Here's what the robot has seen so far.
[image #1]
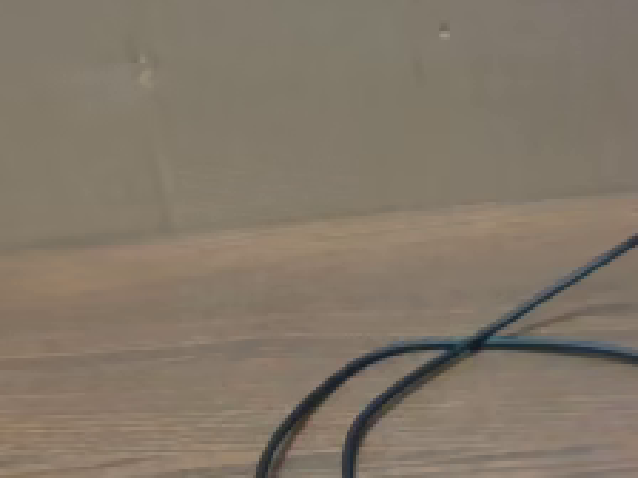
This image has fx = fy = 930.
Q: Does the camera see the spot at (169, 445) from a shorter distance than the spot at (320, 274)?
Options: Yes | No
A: Yes
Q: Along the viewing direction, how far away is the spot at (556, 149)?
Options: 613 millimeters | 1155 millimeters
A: 613 millimeters
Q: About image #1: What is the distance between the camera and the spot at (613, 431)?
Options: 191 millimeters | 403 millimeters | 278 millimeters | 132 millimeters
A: 403 millimeters
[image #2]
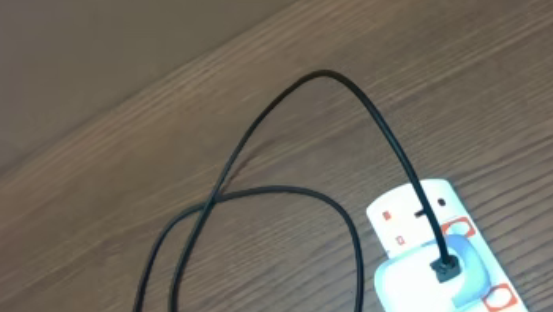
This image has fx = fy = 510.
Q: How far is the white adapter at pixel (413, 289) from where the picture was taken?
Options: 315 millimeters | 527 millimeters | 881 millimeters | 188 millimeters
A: 315 millimeters
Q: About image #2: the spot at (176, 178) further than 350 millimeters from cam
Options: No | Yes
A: Yes
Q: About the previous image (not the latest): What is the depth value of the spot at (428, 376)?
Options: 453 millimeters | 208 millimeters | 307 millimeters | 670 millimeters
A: 453 millimeters
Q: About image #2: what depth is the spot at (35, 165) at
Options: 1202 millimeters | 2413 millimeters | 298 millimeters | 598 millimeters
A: 598 millimeters
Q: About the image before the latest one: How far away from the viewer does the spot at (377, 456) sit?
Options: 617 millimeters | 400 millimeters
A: 400 millimeters
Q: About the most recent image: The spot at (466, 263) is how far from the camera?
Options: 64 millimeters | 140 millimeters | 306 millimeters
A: 306 millimeters
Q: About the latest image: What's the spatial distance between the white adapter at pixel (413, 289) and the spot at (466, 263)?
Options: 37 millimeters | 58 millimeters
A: 37 millimeters
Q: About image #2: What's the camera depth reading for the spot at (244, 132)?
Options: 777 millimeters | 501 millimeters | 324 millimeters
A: 501 millimeters
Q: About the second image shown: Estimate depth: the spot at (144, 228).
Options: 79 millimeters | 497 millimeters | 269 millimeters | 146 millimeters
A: 497 millimeters
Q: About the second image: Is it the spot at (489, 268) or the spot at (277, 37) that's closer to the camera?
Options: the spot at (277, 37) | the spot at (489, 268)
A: the spot at (489, 268)
